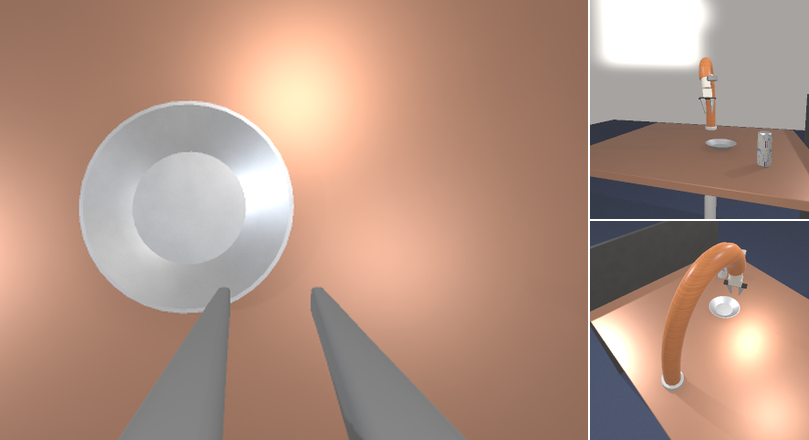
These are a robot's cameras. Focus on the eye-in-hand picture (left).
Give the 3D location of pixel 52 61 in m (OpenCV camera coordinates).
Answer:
(-0.200, -0.131, 0.328)

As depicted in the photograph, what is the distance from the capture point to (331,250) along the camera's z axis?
34.7 cm

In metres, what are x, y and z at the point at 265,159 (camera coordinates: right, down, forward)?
(-0.023, -0.046, 0.327)

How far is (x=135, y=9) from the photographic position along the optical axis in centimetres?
34.1

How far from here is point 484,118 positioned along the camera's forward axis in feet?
1.229

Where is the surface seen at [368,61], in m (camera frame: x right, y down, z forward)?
(0.059, -0.132, 0.365)

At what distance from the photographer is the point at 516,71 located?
382 mm

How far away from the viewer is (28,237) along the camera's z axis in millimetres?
313

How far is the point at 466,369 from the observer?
35.3 cm

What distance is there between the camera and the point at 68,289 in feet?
1.031

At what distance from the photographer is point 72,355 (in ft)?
1.019

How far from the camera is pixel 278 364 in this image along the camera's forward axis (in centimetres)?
33.3
